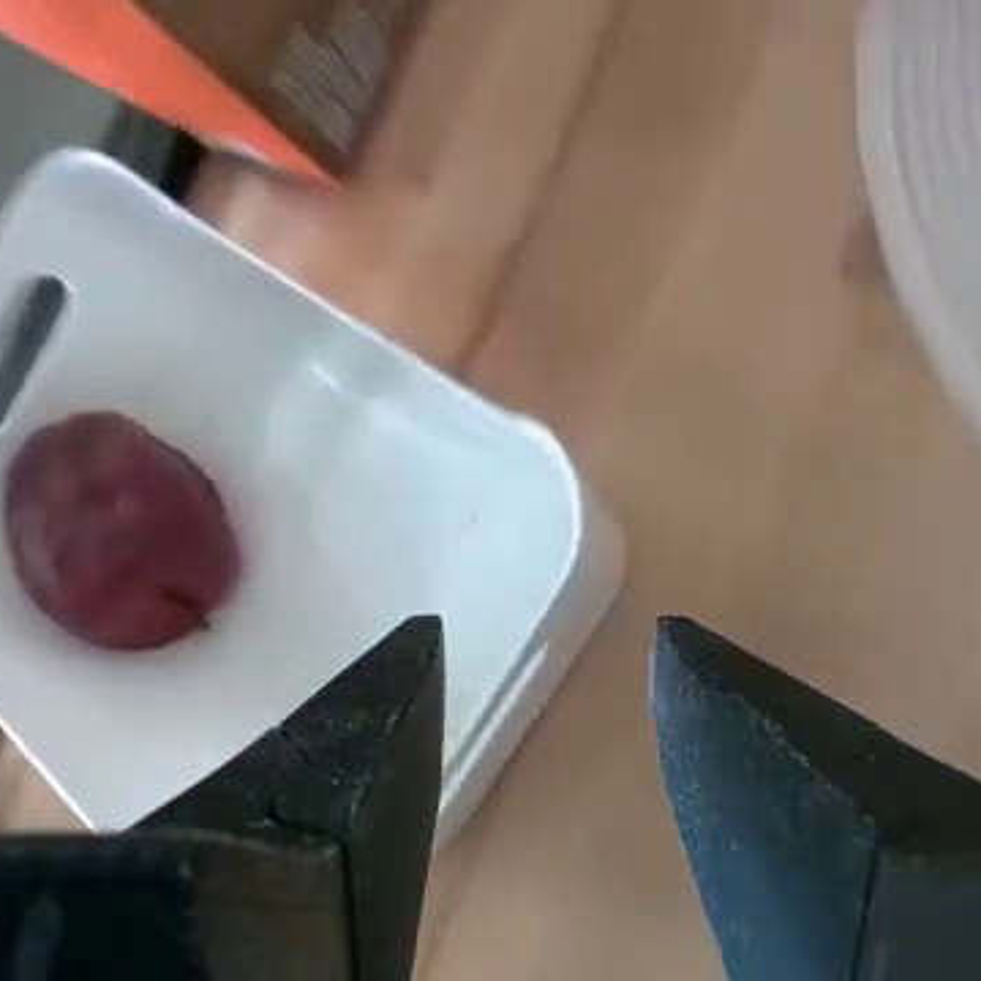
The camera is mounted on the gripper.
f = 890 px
is a 60 mm opening between the fingers too small for the dark-red fruit at (121, 527)? True or false?
Answer: true
The white tray at (303, 505) needs to end up where the dark-red fruit at (121, 527) is; how far left/right, up/down and forward/back should it go by the camera's axes?
Answer: left: 47 mm / down: 6 mm / back: 39 mm
